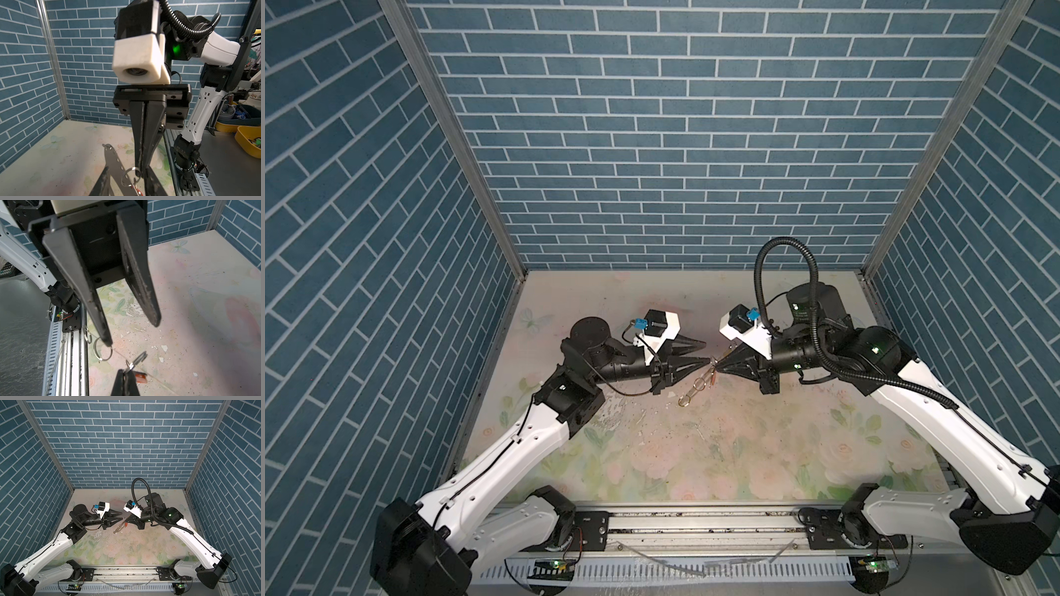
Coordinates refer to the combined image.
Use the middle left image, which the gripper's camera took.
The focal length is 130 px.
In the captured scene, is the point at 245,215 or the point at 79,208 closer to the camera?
the point at 79,208

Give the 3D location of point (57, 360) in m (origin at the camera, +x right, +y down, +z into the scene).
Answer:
(-0.245, 0.196, 0.408)

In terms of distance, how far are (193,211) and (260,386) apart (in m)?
0.701

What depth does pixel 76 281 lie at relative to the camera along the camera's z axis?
0.246 ft

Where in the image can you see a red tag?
(141, 377)

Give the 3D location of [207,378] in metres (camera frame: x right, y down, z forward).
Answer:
(0.208, 0.205, 0.357)

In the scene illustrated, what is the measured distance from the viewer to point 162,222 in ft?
2.210

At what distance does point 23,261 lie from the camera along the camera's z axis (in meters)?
0.320

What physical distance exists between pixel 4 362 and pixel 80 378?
11.50 inches

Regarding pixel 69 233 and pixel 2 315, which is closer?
pixel 69 233

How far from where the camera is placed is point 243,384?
0.345 m

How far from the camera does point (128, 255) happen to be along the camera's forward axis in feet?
0.309

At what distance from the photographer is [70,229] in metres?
0.088

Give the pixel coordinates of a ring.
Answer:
[102, 349]

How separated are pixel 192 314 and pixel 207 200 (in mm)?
547

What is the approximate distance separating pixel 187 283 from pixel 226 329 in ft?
0.649

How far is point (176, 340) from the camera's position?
0.417 meters

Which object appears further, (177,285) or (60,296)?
(177,285)

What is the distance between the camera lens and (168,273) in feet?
1.895
